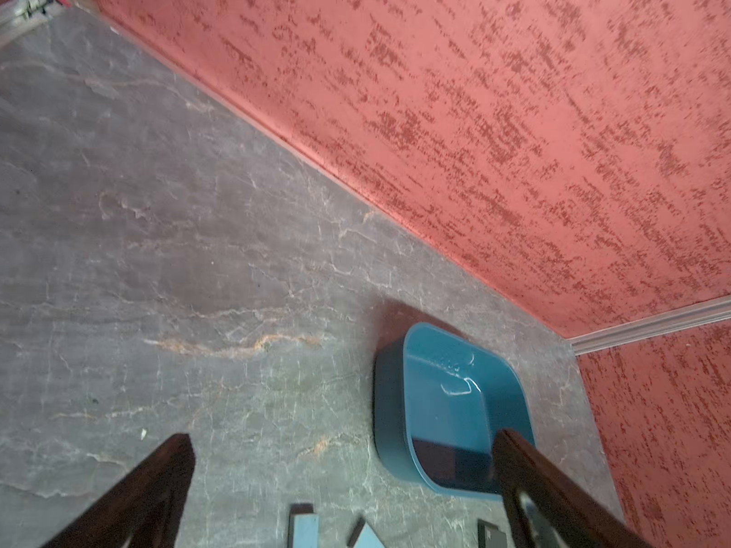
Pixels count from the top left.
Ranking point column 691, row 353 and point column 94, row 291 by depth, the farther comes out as point column 691, row 353.
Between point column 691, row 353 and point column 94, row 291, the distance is 105.2 cm.
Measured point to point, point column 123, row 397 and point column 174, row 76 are 35.8 cm apart.
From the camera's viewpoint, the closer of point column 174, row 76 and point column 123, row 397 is point column 123, row 397.
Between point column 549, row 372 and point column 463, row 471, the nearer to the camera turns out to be point column 463, row 471.
